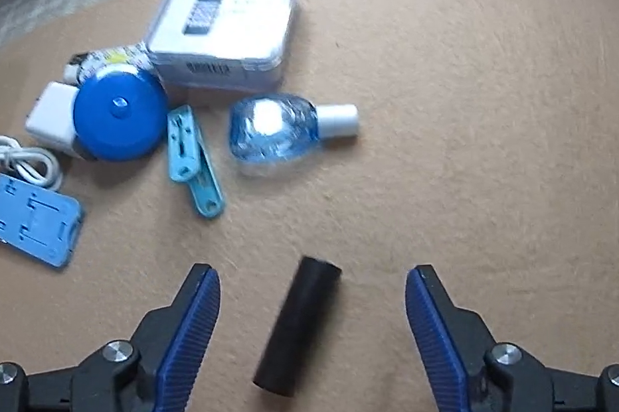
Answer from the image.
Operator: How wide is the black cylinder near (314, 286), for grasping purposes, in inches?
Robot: Approx. 0.6 in
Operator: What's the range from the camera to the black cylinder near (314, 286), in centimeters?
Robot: Approx. 14.0 cm
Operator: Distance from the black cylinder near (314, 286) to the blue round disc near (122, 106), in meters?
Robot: Approx. 0.125 m
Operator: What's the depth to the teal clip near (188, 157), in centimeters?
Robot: Approx. 16.1 cm
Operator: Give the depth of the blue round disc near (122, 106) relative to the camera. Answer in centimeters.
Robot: Approx. 18.3 cm
